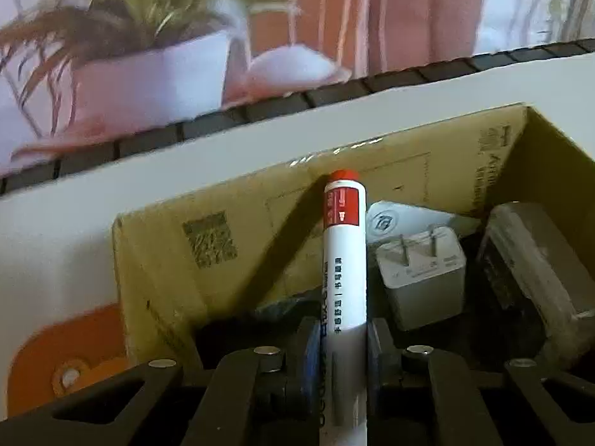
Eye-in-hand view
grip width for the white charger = 36 millimetres
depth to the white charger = 205 millimetres
